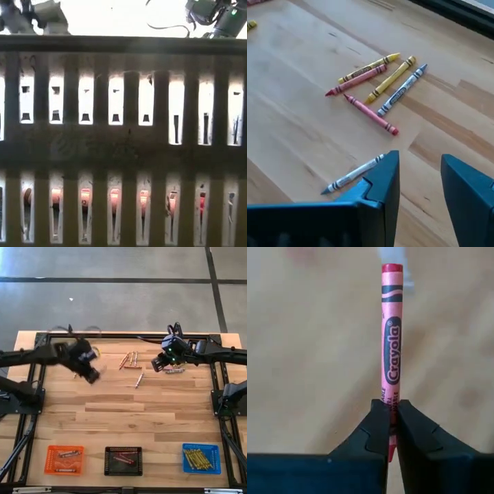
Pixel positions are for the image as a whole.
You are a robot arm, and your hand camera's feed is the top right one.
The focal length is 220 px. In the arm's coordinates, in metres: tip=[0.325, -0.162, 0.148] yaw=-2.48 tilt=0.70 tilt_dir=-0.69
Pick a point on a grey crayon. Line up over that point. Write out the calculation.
Grey crayon: pixel (353, 174)
Where the gripper would land: (439, 182)
Gap right in the image ~ -0.102 m
Gap up in the image ~ 0.009 m
Image right, in the arm's axes = (cos(yaw), sin(yaw)) = (cos(-2.48), sin(-2.48)) = (-0.789, -0.614)
Image up, in the arm's axes = (-sin(yaw), cos(yaw)) = (0.614, -0.789)
Move = gap right * image right + gap up * image up = -0.102 * (-0.789, -0.614) + 0.009 * (0.614, -0.789) = (0.086, 0.056) m
Target = tip + move = (0.325, -0.162) + (0.086, 0.056) = (0.411, -0.106) m
Length of the move = sqrt(0.086**2 + 0.056**2) = 0.103 m
Already lined up (within 0.02 m)? 0.103 >= 0.02, so no
